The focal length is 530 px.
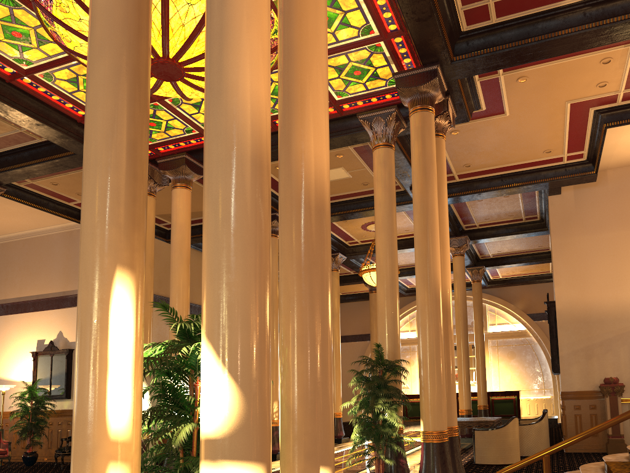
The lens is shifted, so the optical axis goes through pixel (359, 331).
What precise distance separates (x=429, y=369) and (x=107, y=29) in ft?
17.0

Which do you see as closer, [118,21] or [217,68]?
[217,68]

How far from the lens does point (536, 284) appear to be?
23.2 m

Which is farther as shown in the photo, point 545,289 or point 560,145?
point 545,289

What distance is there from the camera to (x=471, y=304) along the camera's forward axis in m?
24.0

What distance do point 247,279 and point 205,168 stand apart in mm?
643

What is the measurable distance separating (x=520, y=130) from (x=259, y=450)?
9218mm

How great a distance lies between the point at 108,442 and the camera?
2.81 m

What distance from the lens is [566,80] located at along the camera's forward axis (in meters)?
8.41

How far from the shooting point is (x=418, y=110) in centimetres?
748

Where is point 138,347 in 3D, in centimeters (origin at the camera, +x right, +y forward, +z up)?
(-122, 300, -9)

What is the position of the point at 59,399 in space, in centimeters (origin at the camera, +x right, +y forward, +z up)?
(-768, 1383, -174)

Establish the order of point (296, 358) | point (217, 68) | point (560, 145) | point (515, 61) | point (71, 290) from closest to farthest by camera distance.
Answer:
point (217, 68) → point (296, 358) → point (515, 61) → point (560, 145) → point (71, 290)

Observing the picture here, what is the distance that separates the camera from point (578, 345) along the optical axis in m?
12.0

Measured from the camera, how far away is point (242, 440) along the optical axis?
2.53 metres

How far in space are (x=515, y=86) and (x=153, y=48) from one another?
541 centimetres

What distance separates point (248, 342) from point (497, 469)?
810 centimetres

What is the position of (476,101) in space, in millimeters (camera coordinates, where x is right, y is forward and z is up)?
(1916, 8821, 3788)

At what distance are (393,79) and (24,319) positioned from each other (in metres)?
12.2

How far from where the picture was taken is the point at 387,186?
846 cm

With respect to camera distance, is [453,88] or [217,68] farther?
[453,88]

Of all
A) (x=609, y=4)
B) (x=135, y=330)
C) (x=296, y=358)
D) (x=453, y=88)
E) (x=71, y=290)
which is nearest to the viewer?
(x=135, y=330)

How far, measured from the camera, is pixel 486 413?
1881cm
